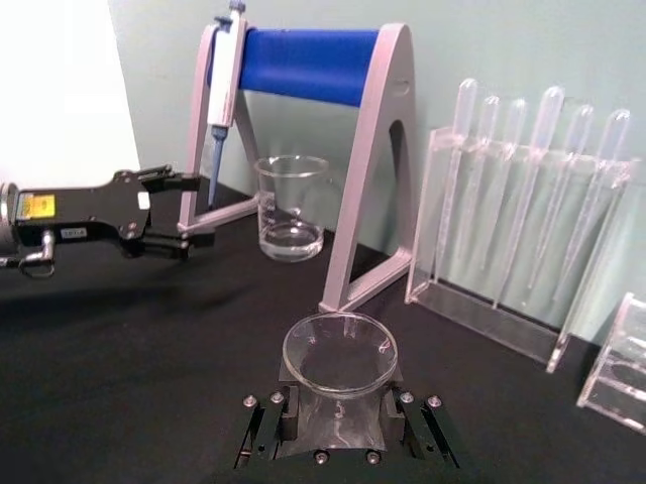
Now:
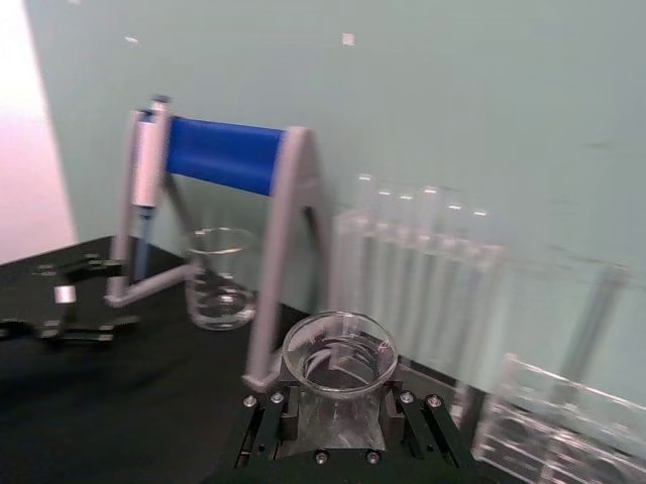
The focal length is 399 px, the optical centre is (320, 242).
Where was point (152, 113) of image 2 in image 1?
[230, 22]
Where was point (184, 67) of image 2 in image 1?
out of view
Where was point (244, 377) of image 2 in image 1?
[321, 305]
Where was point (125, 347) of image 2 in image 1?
[196, 270]
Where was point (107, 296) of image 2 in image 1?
[178, 223]
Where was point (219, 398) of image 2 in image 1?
[293, 322]
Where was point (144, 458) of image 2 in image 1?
[221, 370]
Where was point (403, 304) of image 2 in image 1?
[493, 237]
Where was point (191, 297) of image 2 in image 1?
[260, 226]
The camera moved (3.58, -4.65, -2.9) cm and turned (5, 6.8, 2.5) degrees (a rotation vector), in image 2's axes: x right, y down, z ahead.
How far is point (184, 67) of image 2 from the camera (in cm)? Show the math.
In image 1: out of view, so can't triangulate
Estimated depth ≈ 58.8 cm
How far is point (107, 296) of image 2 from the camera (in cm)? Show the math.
In image 1: (178, 223)
Lens distortion: small
Corrected for the turn = (178, 223) rotated by (-5, -6.8, -2.5) degrees = (122, 265)
Parallax in y = 265 - 296 = -31 px
Pixels from centre = 265 - 242 = 23 px
Depth = (focal length * move down - pixels from centre * move ahead) / parallax = (399 * (-4.65) - 23 * (-2.9)) / (-31) = (-1855.35 - (-66.7)) / (-31) = -1788.65 / (-31) = 57.7 cm
